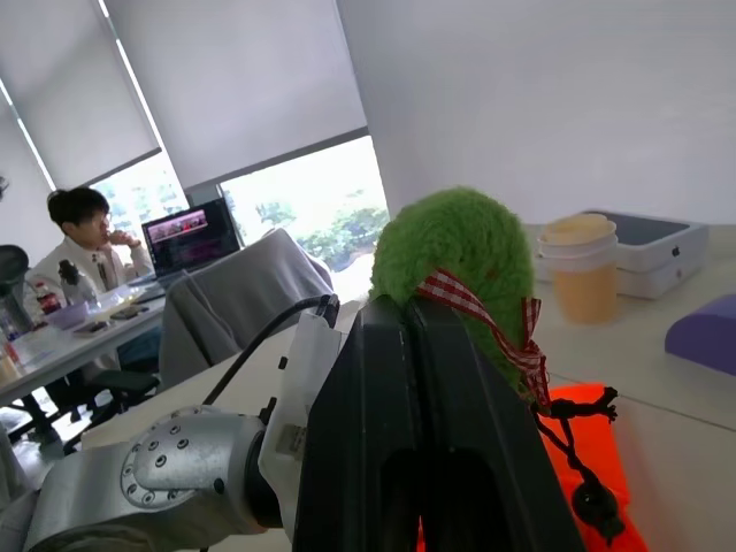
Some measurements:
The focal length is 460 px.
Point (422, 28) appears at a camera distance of 926 mm.
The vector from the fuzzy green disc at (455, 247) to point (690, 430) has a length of 302 mm.
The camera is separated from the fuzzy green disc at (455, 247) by 105 mm.
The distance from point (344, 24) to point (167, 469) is 1135 mm.
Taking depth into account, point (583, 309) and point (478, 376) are 451 mm apart.
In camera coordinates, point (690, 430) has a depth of 302 mm.
